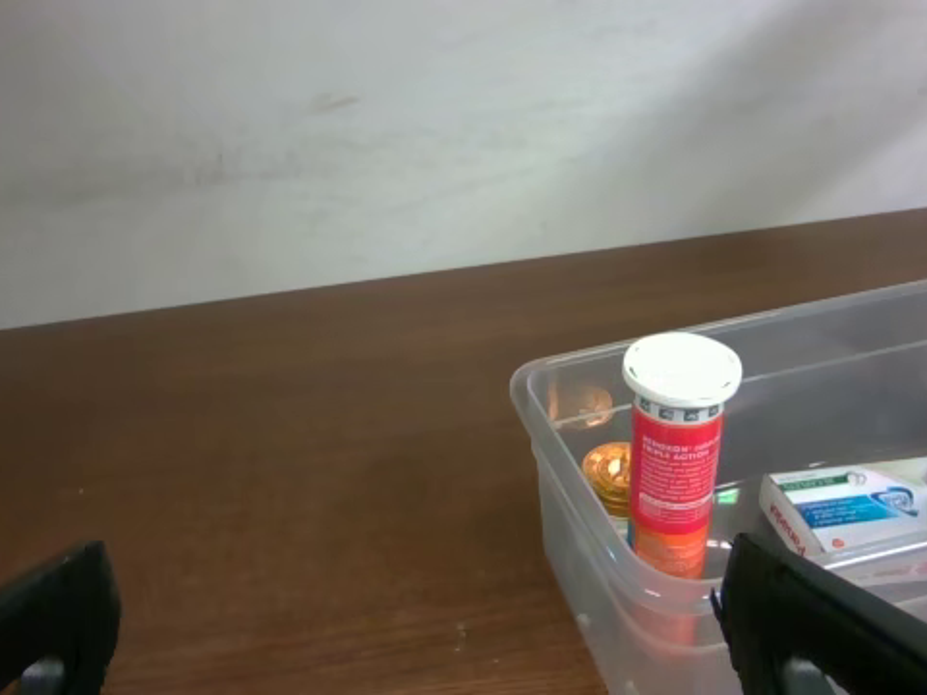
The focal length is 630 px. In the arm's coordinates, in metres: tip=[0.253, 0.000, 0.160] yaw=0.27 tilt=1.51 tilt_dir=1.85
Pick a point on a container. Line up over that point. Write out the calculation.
Container: at (879, 367)
Spot straight below the gripper: below the image
Offset right in the image: about 0.225 m
Offset up in the image: about 0.211 m
Image right, in the arm's axes = (cos(yaw), sin(yaw)) = (cos(0.27), sin(0.27)) = (0.964, 0.267)
Image up, in the arm's axes = (-sin(yaw), cos(yaw)) = (-0.267, 0.964)
Move = offset right * image right + offset up * image up = 0.225 * (0.964, 0.267) + 0.211 * (-0.267, 0.964) = (0.161, 0.263) m
Target = tip + move = (0.253, 0.000) + (0.161, 0.263) = (0.414, 0.263) m
Distance to move = sqrt(0.161^2 + 0.263^2) = 0.308 m
Lined up before moving (within 0.02 m)? 0.308 >= 0.02, so no
